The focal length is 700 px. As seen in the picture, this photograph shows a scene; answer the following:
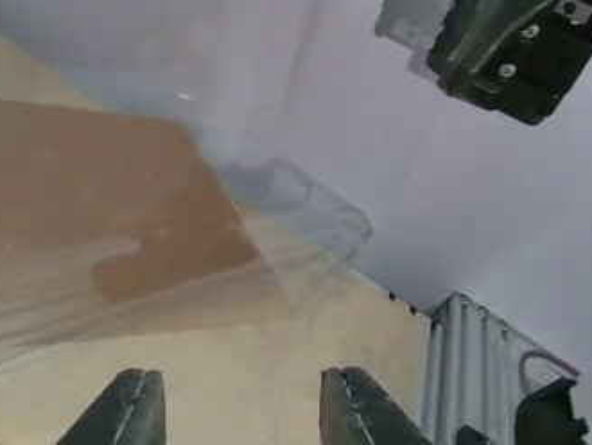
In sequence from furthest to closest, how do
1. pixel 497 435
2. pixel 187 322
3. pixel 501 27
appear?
pixel 497 435 → pixel 187 322 → pixel 501 27

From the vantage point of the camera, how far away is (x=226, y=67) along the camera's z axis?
0.823 m

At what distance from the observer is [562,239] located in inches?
33.87

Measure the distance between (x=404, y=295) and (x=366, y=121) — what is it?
9.55 inches

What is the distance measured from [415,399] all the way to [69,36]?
58.4 cm

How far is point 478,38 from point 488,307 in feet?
2.220

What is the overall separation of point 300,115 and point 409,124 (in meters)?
0.128

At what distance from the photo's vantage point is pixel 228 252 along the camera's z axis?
2.401 feet

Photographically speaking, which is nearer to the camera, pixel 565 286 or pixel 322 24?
pixel 322 24

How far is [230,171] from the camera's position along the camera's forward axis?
851 mm

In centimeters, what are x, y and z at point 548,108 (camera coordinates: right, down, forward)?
(12.2, -5.6, 35.0)

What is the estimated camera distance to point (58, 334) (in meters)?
0.540

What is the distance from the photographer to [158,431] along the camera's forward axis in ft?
0.268

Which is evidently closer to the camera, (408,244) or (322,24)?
(322,24)

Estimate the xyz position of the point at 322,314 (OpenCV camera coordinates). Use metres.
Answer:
(0.025, 0.094, 0.742)

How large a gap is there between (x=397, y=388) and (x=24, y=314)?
0.374 meters

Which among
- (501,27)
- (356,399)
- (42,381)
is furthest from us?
(42,381)

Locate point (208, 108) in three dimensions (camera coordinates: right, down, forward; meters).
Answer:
(-0.108, -0.141, 0.852)

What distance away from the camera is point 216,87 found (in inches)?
32.95

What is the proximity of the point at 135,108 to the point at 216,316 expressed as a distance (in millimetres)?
343

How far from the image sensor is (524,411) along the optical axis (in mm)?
611

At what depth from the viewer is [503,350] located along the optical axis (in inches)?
34.81

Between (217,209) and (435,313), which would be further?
(435,313)
